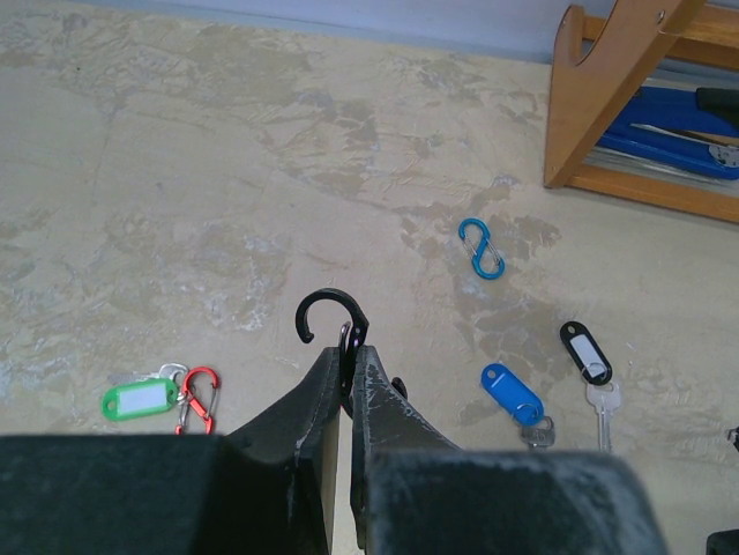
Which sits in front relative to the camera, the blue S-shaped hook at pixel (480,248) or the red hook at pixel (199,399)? red hook
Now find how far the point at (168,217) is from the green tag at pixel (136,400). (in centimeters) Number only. 13.7
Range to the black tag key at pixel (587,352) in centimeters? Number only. 31.8
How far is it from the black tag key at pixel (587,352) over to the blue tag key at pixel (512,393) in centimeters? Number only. 6.5
